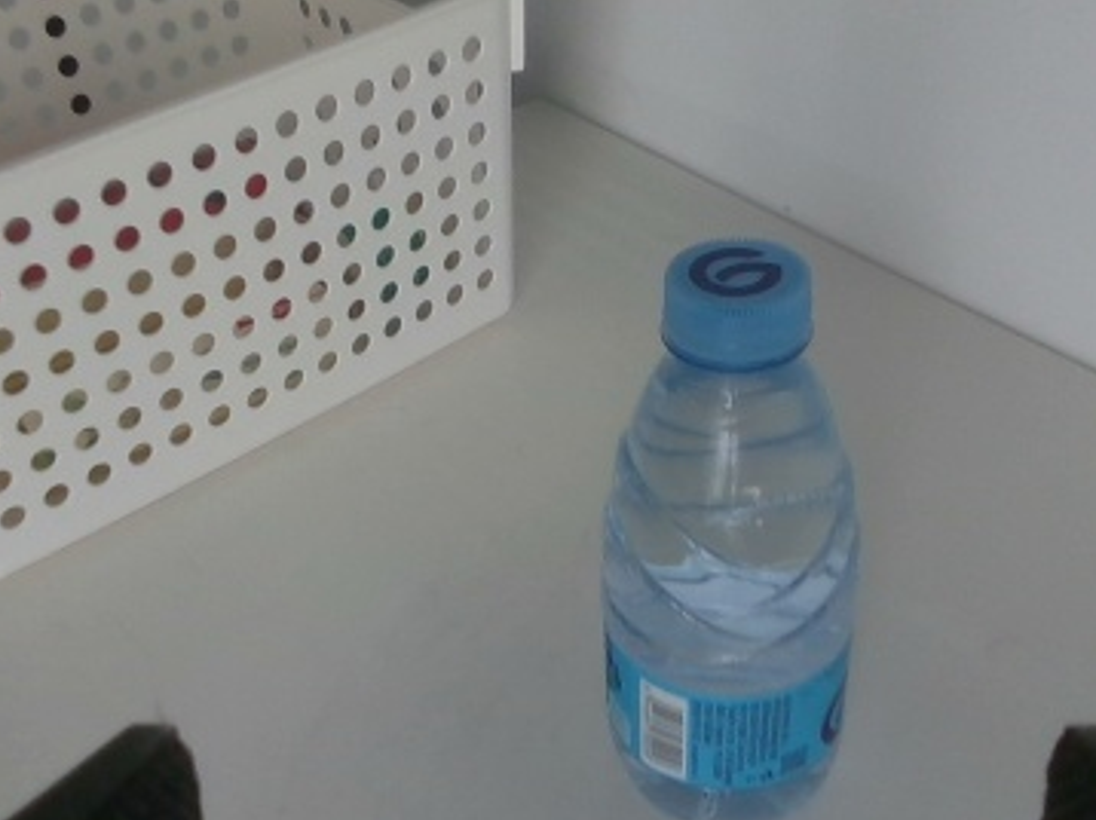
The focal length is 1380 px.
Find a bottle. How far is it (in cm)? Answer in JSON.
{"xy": [730, 561], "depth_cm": 31.0}
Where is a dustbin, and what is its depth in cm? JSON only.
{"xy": [154, 237], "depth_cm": 43.9}
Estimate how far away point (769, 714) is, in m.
0.340
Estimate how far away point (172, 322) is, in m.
0.462
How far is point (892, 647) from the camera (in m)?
0.424
